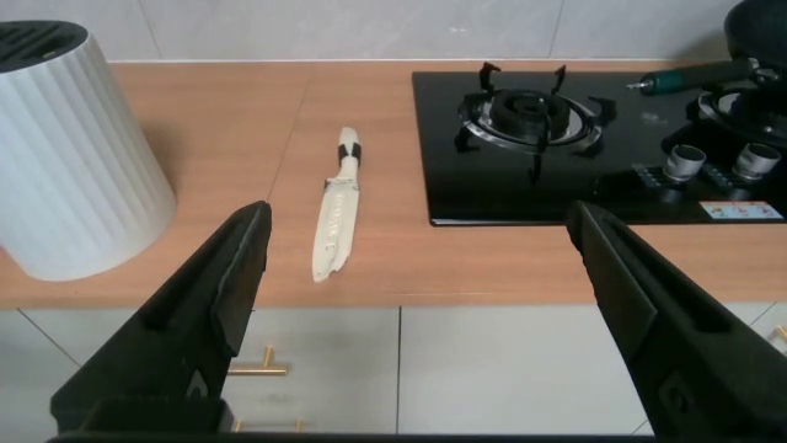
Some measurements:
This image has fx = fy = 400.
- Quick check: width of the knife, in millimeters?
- 37mm
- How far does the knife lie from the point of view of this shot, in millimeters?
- 416mm
